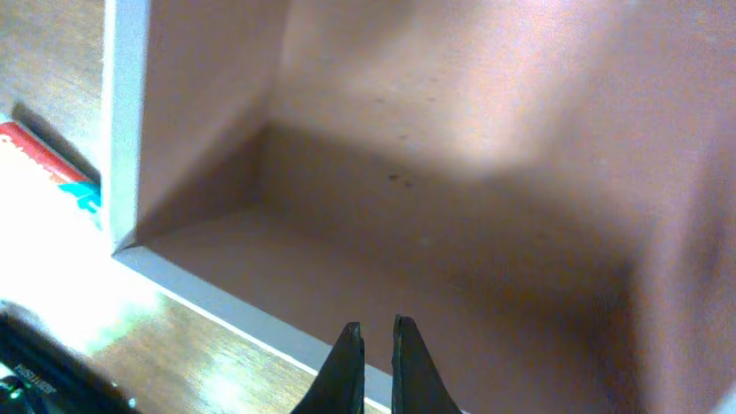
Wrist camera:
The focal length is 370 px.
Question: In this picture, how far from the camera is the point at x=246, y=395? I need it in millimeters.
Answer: From the lens, the point at x=246, y=395 is about 265 millimetres away.

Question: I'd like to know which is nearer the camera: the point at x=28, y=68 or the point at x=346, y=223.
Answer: Of the two, the point at x=28, y=68 and the point at x=346, y=223, the one nearest the camera is the point at x=346, y=223.

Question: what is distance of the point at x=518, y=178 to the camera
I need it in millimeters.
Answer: The depth of the point at x=518, y=178 is 167 millimetres.

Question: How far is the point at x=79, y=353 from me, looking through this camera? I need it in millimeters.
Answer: The distance from the camera to the point at x=79, y=353 comes out to 328 millimetres.

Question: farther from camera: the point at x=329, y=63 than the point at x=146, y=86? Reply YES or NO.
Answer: YES

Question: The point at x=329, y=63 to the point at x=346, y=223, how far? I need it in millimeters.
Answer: The segment joining the point at x=329, y=63 and the point at x=346, y=223 has a length of 82 millimetres.

